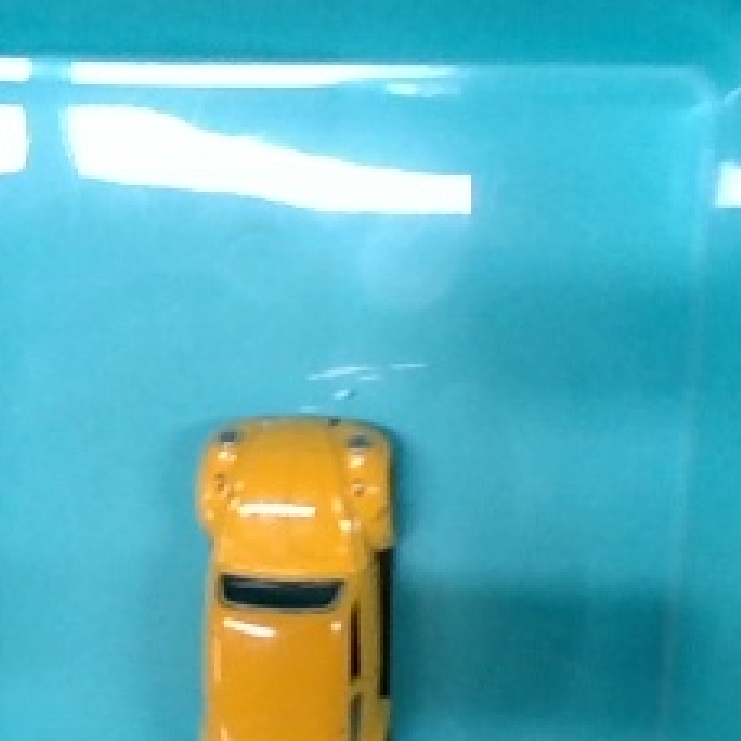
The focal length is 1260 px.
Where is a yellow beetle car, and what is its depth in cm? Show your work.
Pixel: (297, 492)
Opposite edges: (206, 625), (385, 625)
Size in the image = 385 − 206 = 179 px
Physical size ≈ 4.4 cm
Distance = focal length × physical size ÷ size in the image = 1260 × 4.4 ÷ 179 = 31.0 cm
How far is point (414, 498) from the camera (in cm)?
32.1
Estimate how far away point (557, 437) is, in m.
0.313
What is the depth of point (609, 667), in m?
0.319
